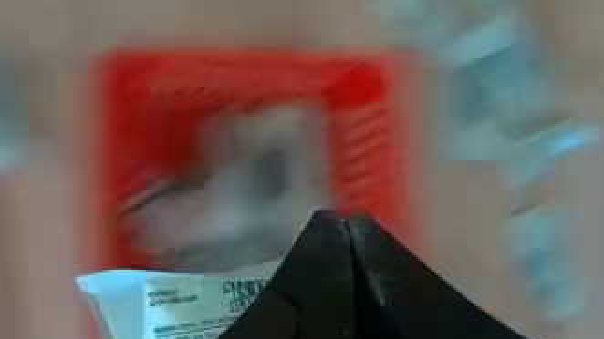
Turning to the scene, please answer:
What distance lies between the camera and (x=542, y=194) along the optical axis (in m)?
0.324

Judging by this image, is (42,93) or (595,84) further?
(595,84)

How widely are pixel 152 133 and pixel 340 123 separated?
81mm

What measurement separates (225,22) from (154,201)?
0.085 metres

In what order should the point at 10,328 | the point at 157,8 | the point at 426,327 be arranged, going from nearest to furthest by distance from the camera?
the point at 426,327, the point at 10,328, the point at 157,8

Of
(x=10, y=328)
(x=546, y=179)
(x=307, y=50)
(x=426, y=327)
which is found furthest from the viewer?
(x=546, y=179)

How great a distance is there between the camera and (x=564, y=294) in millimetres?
326

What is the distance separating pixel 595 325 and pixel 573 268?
0.118 feet

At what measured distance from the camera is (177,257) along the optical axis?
24.8 cm

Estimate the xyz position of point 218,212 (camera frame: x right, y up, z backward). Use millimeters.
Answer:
(-36, -18, -256)

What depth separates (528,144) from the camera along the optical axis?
1.050 ft

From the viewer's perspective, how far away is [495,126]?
31.2 centimetres

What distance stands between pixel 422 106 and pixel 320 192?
7.2 cm

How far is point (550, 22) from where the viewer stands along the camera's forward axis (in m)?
0.331

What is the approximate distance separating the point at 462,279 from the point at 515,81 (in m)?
0.111

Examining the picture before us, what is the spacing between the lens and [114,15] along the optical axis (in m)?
0.245

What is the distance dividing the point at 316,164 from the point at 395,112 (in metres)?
0.055

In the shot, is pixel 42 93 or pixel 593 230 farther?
pixel 593 230

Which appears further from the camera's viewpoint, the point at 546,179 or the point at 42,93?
the point at 546,179

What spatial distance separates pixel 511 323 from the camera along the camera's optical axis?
1.027ft

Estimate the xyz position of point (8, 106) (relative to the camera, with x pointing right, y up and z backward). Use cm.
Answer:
(-11.4, 2.5, -22.7)

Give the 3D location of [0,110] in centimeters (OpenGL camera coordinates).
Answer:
(-11.6, 2.3, -22.4)

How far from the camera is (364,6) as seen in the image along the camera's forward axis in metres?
0.288
